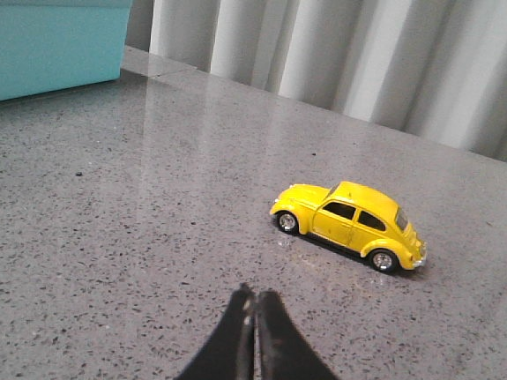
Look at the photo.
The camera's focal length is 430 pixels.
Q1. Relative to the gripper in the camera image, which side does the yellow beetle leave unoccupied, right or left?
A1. left

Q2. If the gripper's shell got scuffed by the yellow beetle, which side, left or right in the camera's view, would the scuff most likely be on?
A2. right

